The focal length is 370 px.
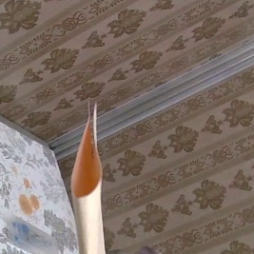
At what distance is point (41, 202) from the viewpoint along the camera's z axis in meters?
0.700

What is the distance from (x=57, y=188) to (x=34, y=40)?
346 millimetres

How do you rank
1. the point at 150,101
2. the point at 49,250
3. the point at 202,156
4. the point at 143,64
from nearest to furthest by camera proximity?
the point at 49,250, the point at 143,64, the point at 202,156, the point at 150,101

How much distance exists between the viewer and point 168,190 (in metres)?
0.856

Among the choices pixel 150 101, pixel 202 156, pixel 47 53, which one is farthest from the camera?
pixel 150 101

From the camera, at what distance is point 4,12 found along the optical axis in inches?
21.13

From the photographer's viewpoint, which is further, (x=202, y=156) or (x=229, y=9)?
(x=202, y=156)

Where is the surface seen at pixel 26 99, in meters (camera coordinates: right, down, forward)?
(-0.204, -0.056, 0.745)

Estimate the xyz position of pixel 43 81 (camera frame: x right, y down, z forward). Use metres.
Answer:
(-0.164, -0.089, 0.716)

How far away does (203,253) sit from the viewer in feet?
2.598

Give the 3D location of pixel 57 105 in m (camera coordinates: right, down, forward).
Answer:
(-0.154, -0.048, 0.809)

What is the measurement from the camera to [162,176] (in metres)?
0.871

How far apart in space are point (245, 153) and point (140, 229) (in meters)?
0.286

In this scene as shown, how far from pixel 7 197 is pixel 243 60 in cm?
61.5

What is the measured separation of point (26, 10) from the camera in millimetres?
550

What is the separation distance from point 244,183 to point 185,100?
0.236m

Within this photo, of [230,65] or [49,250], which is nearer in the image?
[49,250]

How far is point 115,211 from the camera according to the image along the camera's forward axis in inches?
34.39

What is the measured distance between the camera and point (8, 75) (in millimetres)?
659

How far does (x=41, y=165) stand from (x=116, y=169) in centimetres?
20.3

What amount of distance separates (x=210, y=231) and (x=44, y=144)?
430 mm

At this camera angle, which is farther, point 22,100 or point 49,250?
point 22,100

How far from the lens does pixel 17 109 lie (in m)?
0.762
